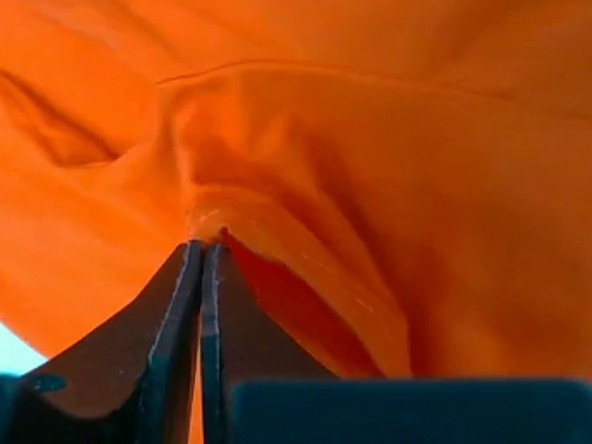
The spot at pixel (220,66) sits 177 millimeters from the camera.
Between the spot at pixel (427,75) and the spot at pixel (173,355), the one that comes first in depth is the spot at pixel (173,355).
The camera sees the spot at pixel (494,82) at a depth of 151 millimeters.
